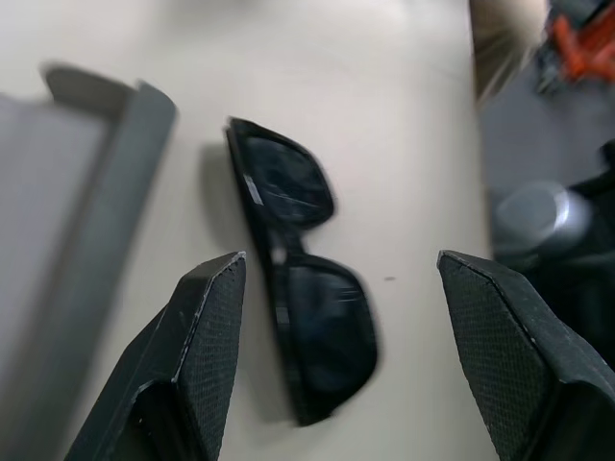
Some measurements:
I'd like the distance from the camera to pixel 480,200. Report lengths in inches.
Roughly 9.0 in

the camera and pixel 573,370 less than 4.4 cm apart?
Nope

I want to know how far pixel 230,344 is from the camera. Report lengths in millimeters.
Roughly 87 mm

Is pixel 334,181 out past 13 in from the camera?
Nope

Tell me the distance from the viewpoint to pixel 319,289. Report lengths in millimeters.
Roughly 157 mm

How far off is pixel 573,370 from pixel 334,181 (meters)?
Roughly 0.159 m

